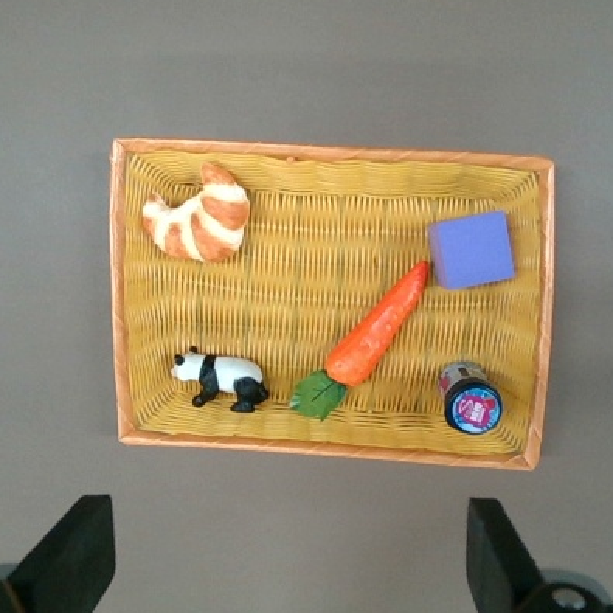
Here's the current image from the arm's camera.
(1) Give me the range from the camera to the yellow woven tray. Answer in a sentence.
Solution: The camera is separated from the yellow woven tray by 593 mm.
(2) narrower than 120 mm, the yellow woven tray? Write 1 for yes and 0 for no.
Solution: 0
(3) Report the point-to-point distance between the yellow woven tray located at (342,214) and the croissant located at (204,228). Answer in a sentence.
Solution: From the yellow woven tray located at (342,214) to the croissant located at (204,228) it is 135 mm.
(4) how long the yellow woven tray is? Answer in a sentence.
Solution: Physically, the yellow woven tray is about 399 mm in length.
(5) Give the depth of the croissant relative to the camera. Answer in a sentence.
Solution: Relative to the camera, the croissant sits at a depth of 555 mm.
